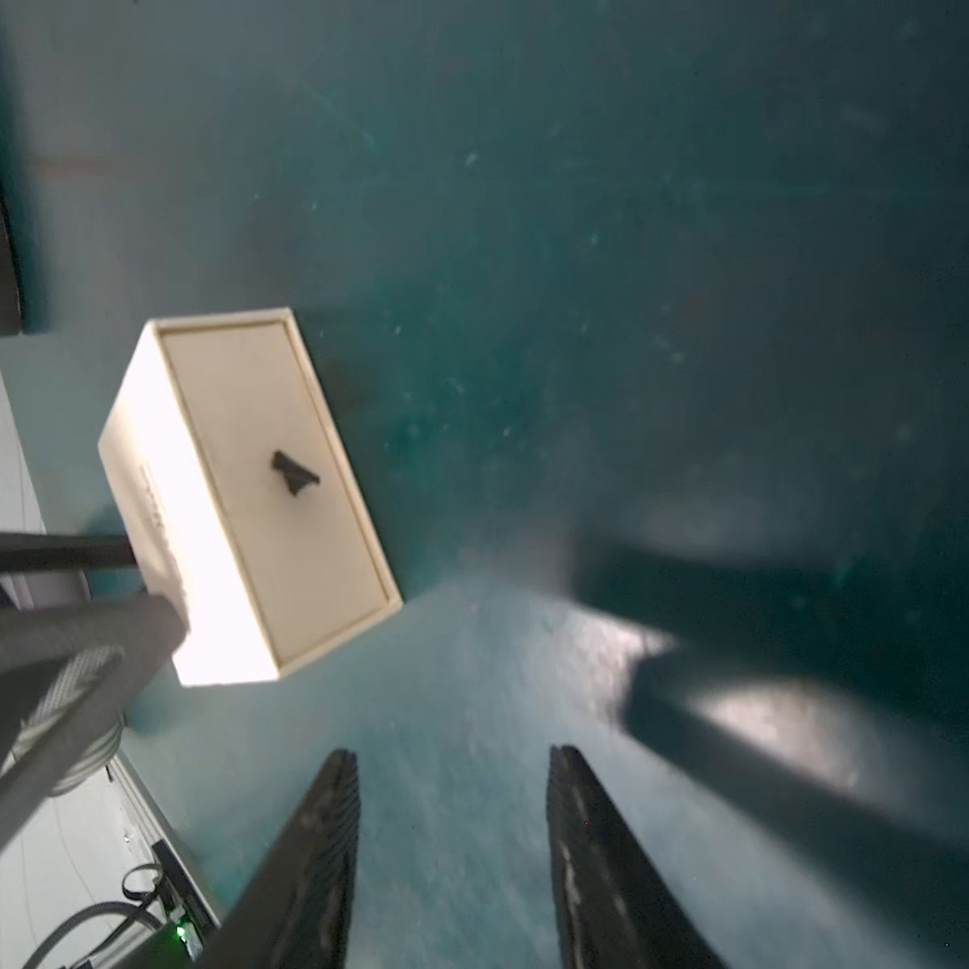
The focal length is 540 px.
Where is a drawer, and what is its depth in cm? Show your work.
Location: (251, 536)
Endpoints: (174, 320), (300, 664)
Size in the image = √((300 - 174)² + (664 - 320)²) = 366 px
Physical size ≈ 8.3 cm
Depth = focal length · physical size / size in the image = 540 · 8.3 / 366 = 12.2 cm
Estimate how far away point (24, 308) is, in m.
0.391
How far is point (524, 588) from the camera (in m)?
0.112
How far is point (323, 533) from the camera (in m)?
0.138
